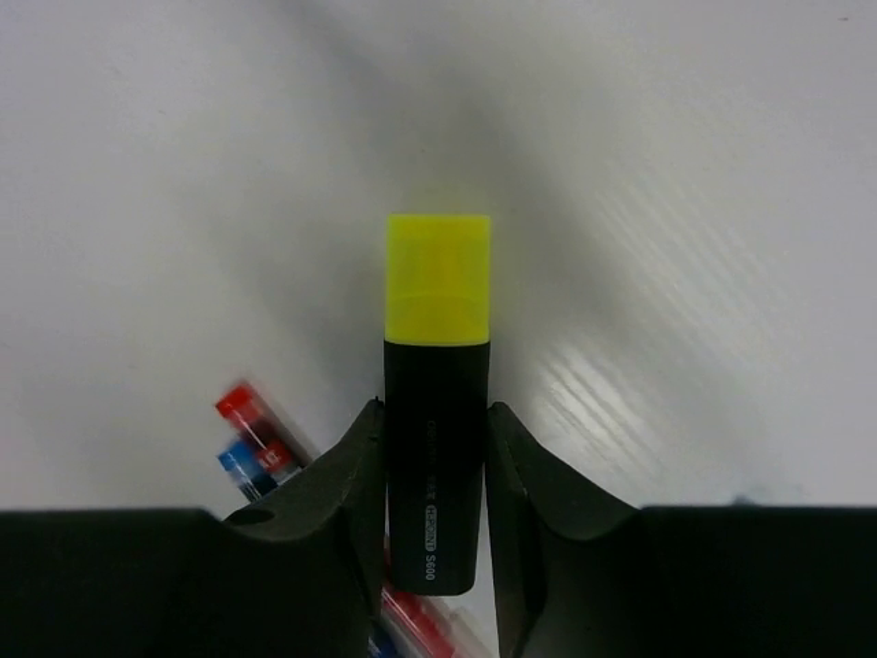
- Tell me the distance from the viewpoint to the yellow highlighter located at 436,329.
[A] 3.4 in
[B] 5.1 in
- B
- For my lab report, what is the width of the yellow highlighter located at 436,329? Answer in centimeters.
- 2.5 cm
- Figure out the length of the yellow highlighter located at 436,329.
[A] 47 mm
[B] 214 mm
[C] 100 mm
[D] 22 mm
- C
